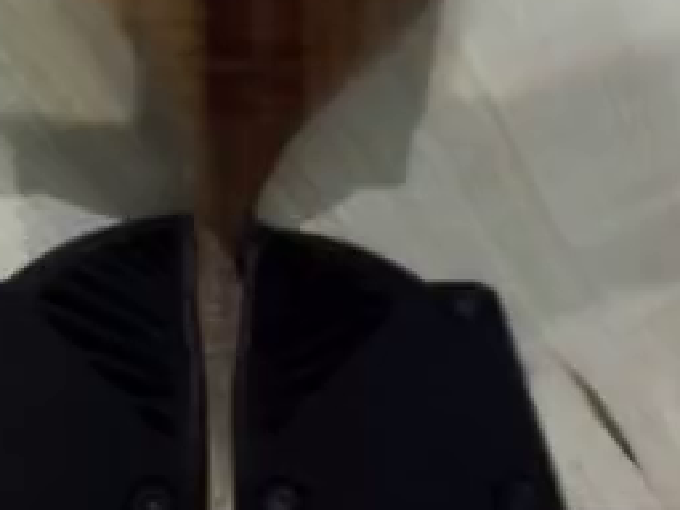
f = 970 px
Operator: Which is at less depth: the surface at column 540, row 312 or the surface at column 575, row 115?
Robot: surface at column 575, row 115
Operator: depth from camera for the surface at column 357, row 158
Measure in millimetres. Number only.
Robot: 200
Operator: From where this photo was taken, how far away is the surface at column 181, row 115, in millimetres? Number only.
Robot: 191
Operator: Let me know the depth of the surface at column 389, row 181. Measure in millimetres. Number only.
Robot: 205
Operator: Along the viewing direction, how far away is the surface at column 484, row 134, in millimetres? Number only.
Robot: 200
